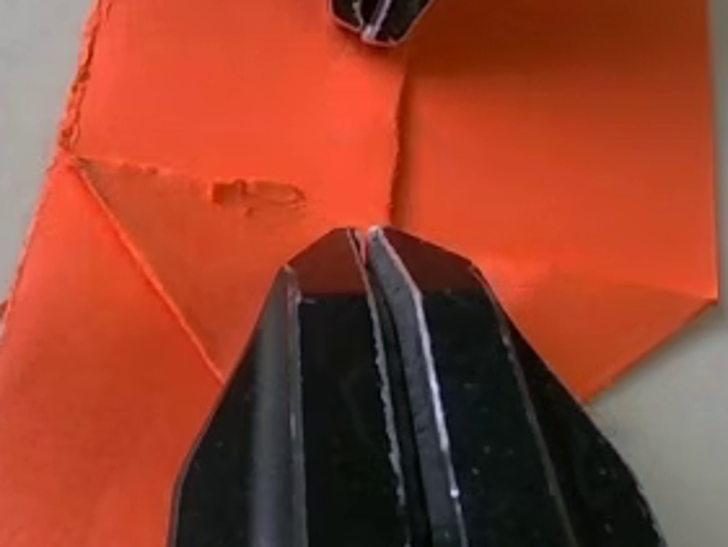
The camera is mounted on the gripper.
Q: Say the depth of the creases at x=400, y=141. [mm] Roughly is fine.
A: 113
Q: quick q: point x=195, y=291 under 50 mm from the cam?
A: no
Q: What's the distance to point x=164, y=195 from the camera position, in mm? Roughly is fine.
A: 100
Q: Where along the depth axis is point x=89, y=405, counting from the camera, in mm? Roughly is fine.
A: 91
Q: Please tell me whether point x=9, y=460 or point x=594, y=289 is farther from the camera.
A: point x=594, y=289
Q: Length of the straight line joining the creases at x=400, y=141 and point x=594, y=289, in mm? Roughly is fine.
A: 26
